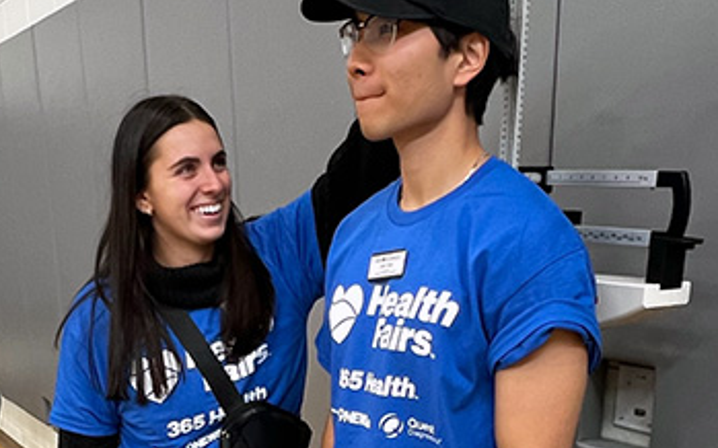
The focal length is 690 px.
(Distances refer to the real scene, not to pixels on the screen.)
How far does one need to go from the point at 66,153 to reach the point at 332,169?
211 cm

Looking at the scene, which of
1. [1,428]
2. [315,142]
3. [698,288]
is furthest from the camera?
[1,428]

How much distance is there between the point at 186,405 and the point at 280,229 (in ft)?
1.26

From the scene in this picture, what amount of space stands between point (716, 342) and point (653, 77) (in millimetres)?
421

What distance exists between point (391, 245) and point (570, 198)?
51 cm

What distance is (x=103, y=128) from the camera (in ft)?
8.82

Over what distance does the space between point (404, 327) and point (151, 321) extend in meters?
0.51

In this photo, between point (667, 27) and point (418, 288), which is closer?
point (418, 288)

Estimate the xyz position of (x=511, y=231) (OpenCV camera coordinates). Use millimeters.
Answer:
(170, 10, 790)

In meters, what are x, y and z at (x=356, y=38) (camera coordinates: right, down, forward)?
(-0.01, -0.24, 0.91)

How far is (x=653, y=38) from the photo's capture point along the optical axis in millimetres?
1134

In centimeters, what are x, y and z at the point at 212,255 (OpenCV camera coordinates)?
(-27, 6, 124)

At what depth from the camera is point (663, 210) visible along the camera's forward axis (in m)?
1.14

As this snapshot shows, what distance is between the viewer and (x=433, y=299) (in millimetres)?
819

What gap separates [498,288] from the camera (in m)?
0.78

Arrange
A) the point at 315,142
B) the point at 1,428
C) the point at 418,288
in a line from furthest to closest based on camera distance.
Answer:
the point at 1,428, the point at 315,142, the point at 418,288

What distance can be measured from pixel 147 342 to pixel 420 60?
64cm

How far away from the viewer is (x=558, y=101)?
128cm

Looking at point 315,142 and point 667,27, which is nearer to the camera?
point 667,27

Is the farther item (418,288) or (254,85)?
(254,85)

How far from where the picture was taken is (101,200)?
2698 mm

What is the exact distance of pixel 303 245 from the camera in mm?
1315

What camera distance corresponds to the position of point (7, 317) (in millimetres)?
3746
